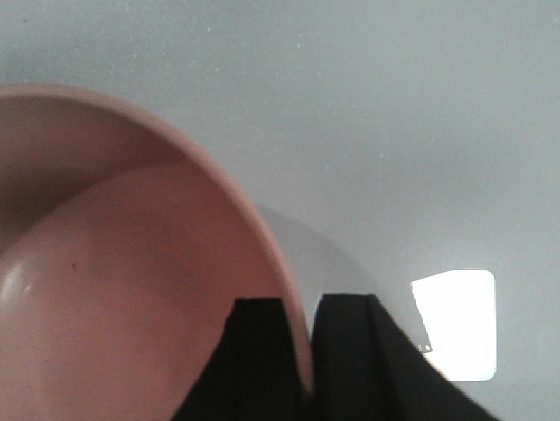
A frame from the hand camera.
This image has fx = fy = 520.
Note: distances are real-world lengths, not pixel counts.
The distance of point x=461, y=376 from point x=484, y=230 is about 5.1 centimeters.
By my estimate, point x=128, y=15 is 17.0 centimeters from the camera.
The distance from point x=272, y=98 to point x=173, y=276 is 6.6 centimeters.
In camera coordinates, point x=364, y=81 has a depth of 17.0 centimeters.
